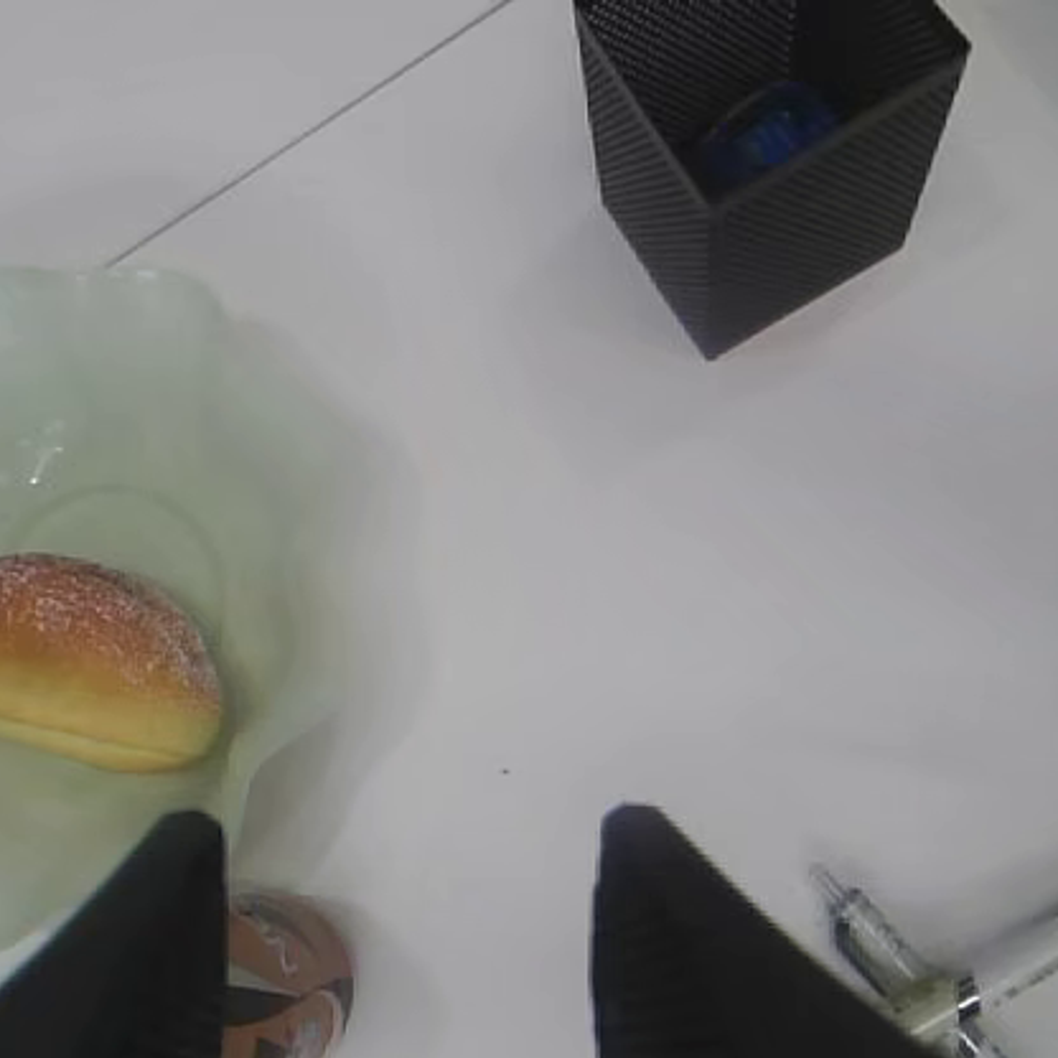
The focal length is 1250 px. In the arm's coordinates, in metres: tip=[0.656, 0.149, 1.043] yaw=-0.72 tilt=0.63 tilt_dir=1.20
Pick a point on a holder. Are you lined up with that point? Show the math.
Holder: at (764, 179)
Going straight down, the gripper lands at: (618, 867)
Gap right in the picture ~ 0.048 m
Gap up in the picture ~ 0.165 m
Picture right, in the arm's axes = (cos(yaw), sin(yaw)) = (cos(-0.72), sin(-0.72)) = (0.752, -0.659)
Picture up, in the arm's axes = (-sin(yaw), cos(yaw)) = (0.659, 0.752)
Move = gap right * picture right + gap up * picture up = 0.048 * (0.752, -0.659) + 0.165 * (0.659, 0.752) = (0.145, 0.092) m
New position = tip + move = (0.656, 0.149) + (0.145, 0.092) = (0.801, 0.241) m
Distance to move = sqrt(0.145**2 + 0.092**2) = 0.172 m
Lined up (within 0.02 m)? 0.172 >= 0.02, so no
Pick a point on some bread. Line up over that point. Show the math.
Bread: at (54, 662)
Going straight down, the gripper lands at: (618, 867)
Gap right in the picture ~ -0.161 m
Gap up in the picture ~ 0.059 m
Picture right, in the arm's axes = (cos(yaw), sin(yaw)) = (cos(-0.72), sin(-0.72)) = (0.752, -0.659)
Picture up, in the arm's axes = (-sin(yaw), cos(yaw)) = (0.659, 0.752)
Move = gap right * picture right + gap up * picture up = -0.161 * (0.752, -0.659) + 0.059 * (0.659, 0.752) = (-0.082, 0.150) m
New position = tip + move = (0.656, 0.149) + (-0.082, 0.150) = (0.574, 0.299) m
Distance to move = sqrt((-0.082)**2 + 0.150**2) = 0.171 m
Lined up to begin with (within 0.02 m)? 0.171 >= 0.02, so no
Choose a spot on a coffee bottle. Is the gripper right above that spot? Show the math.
Coffee bottle: at (293, 977)
Going straight down, the gripper lands at: (618, 867)
Gap right in the picture ~ -0.084 m
Gap up in the picture ~ -0.030 m
Picture right, in the arm's axes = (cos(yaw), sin(yaw)) = (cos(-0.72), sin(-0.72)) = (0.752, -0.659)
Picture up, in the arm's axes = (-sin(yaw), cos(yaw)) = (0.659, 0.752)
Move = gap right * picture right + gap up * picture up = -0.084 * (0.752, -0.659) + (-0.030) * (0.659, 0.752) = (-0.083, 0.033) m
New position = tip + move = (0.656, 0.149) + (-0.083, 0.033) = (0.573, 0.182) m
Distance to move = sqrt((-0.083)**2 + 0.033**2) = 0.089 m
Lined up (within 0.02 m)? 0.089 >= 0.02, so no
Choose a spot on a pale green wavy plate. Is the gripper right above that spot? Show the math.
Pale green wavy plate: at (3, 382)
Going straight down, the gripper lands at: (618, 867)
Gap right in the picture ~ -0.203 m
Gap up in the picture ~ 0.162 m
Picture right, in the arm's axes = (cos(yaw), sin(yaw)) = (cos(-0.72), sin(-0.72)) = (0.752, -0.659)
Picture up, in the arm's axes = (-sin(yaw), cos(yaw)) = (0.659, 0.752)
Move = gap right * picture right + gap up * picture up = -0.203 * (0.752, -0.659) + 0.162 * (0.659, 0.752) = (-0.046, 0.256) m
New position = tip + move = (0.656, 0.149) + (-0.046, 0.256) = (0.610, 0.405) m
Distance to move = sqrt((-0.046)**2 + 0.256**2) = 0.260 m
Lined up (within 0.02 m)? 0.260 >= 0.02, so no
